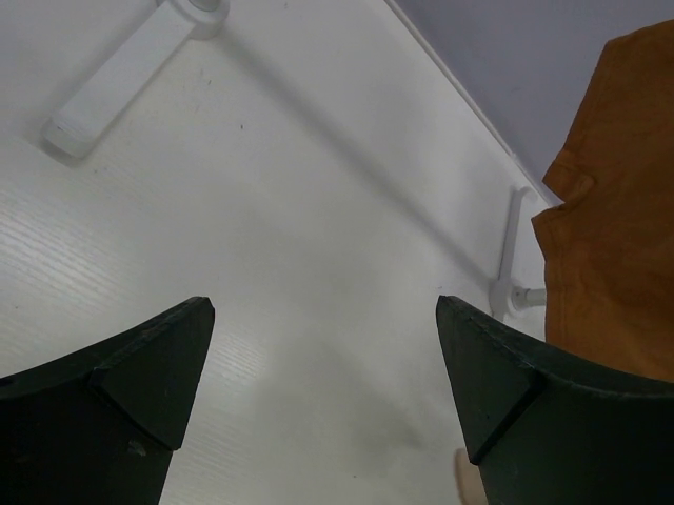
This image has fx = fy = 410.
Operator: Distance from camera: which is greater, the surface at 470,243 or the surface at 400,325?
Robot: The surface at 470,243
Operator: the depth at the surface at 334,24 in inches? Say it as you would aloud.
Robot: Nineteen inches
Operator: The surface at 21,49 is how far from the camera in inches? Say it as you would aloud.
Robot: Twelve inches
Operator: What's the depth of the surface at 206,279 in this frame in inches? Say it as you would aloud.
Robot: Fourteen inches
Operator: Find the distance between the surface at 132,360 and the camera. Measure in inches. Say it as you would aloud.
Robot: Four inches
